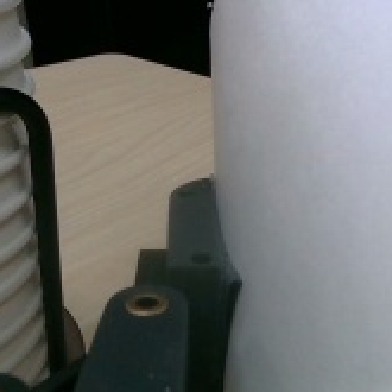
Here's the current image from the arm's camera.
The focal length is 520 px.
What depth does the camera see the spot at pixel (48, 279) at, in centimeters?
about 16.3 centimeters
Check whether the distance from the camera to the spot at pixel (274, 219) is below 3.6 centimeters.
no
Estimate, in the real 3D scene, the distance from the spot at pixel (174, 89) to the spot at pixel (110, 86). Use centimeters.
about 6.8 centimeters
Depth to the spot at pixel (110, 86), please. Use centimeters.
about 54.7 centimeters
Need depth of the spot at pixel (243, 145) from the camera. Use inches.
about 3.8 inches
